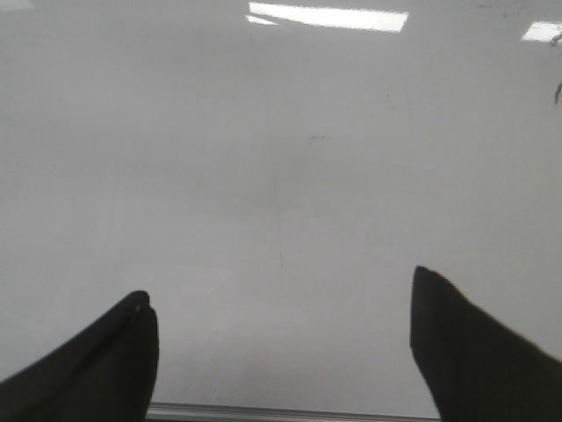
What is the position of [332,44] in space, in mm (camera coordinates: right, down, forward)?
(34, -99, 275)

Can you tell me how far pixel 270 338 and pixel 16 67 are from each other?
0.269 m

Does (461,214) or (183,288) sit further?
(183,288)

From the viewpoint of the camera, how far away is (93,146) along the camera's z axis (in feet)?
0.991

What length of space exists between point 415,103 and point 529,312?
0.191 meters

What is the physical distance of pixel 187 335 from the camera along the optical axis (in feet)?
1.177

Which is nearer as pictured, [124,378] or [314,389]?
[124,378]

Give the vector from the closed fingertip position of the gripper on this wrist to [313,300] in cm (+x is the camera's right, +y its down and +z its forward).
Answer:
(2.4, 4.7, 22.6)

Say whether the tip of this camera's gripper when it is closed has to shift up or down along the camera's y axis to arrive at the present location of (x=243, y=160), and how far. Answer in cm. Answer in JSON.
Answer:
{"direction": "up", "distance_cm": 6.0}

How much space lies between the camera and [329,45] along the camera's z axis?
0.275 m

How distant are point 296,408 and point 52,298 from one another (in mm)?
224

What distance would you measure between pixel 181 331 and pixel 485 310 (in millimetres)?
242

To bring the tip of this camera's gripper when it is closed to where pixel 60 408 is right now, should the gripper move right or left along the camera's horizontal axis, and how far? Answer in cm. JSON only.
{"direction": "left", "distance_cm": 3.7}

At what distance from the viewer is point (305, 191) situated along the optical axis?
0.310 m

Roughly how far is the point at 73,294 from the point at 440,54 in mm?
321

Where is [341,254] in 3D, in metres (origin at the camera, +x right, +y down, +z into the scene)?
(0.048, 0.041, 0.328)

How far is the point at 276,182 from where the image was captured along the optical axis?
30.8 centimetres

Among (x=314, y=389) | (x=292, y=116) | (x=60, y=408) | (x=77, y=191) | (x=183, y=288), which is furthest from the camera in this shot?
(x=314, y=389)

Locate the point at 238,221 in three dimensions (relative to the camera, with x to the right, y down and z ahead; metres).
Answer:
(-0.030, 0.016, 0.321)

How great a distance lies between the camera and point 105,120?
0.295m

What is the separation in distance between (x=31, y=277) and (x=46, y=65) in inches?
6.44

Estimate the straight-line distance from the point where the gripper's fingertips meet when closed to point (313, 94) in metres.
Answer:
0.199

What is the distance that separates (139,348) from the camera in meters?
0.102

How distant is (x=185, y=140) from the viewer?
0.982ft

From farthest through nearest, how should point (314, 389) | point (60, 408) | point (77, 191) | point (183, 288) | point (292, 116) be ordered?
point (314, 389), point (183, 288), point (77, 191), point (292, 116), point (60, 408)

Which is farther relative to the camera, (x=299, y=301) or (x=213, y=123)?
(x=299, y=301)

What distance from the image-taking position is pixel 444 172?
11.90 inches
